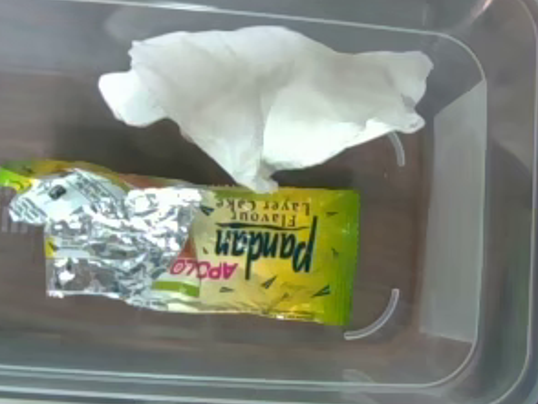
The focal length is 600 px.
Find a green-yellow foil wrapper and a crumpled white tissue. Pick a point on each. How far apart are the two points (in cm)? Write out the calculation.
Green-yellow foil wrapper: at (191, 253), depth: about 23.9 cm
Crumpled white tissue: at (266, 99), depth: about 20.6 cm
Difference across the image: about 6.2 cm
Depth difference = 23.9 - 20.6 = 3.3 cm
Distance = sqrt(difference across the image^2 + depth difference^2) = sqrt(6.2^2 + 3.3^2) = 7.0 cm
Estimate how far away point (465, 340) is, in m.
0.20
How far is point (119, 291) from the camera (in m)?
0.24
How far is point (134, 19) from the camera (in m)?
0.21
